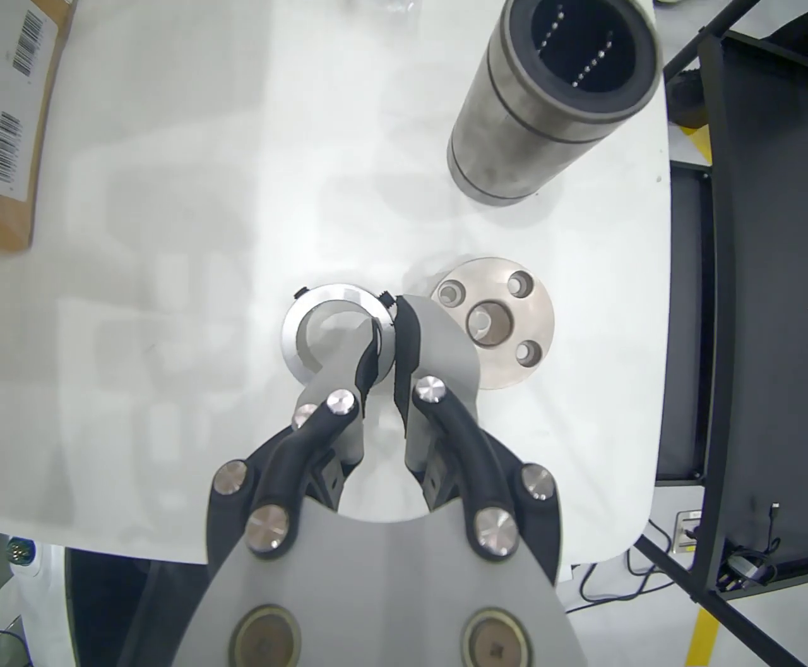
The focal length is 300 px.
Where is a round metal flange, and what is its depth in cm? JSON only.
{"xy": [497, 302], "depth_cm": 13.0}
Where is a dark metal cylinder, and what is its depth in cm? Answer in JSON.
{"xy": [565, 70], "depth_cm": 10.6}
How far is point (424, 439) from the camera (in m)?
0.087
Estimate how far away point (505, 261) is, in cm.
13.1
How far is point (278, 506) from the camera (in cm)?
6.0
